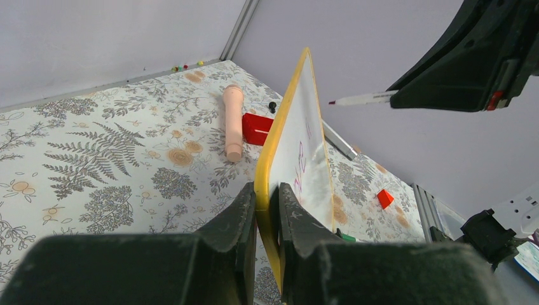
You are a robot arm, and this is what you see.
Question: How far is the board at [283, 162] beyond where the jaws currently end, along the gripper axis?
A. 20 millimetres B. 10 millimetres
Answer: A.

